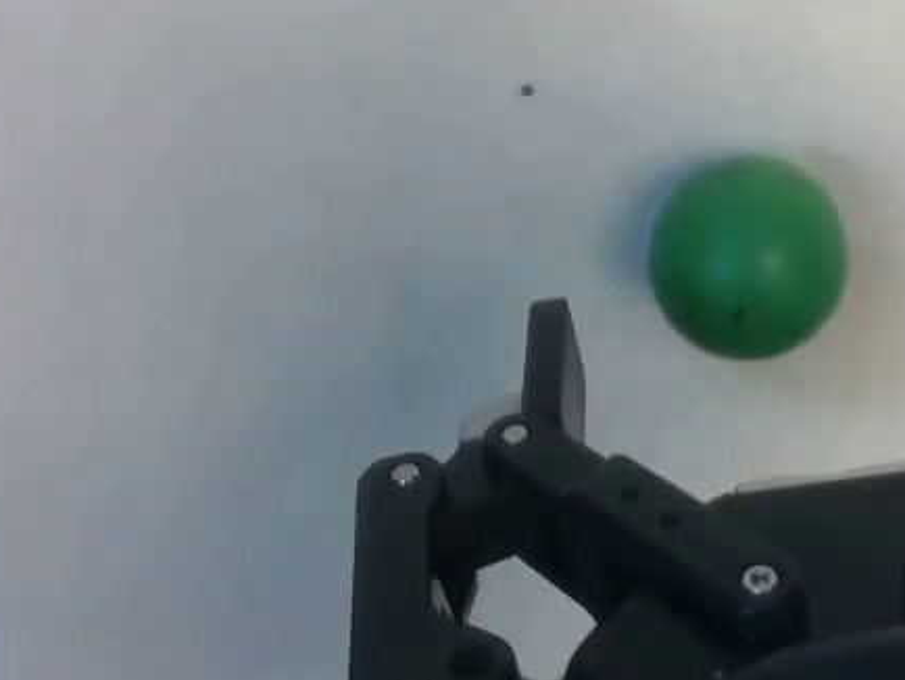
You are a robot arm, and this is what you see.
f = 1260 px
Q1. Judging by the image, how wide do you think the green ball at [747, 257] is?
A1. Approx. 4.2 centimetres.

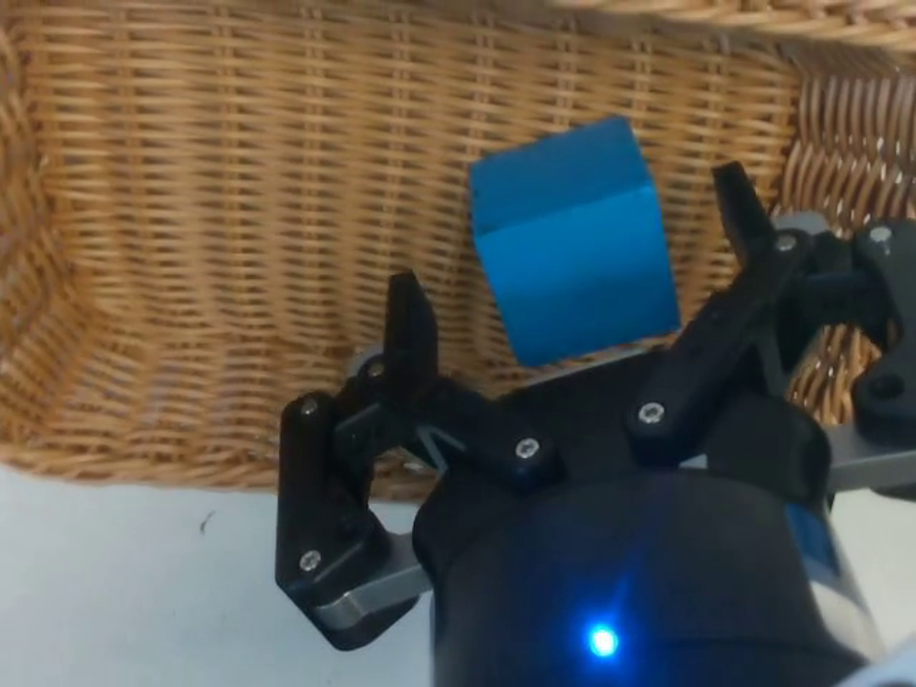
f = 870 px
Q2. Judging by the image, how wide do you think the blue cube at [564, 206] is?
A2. Approx. 4.9 centimetres.

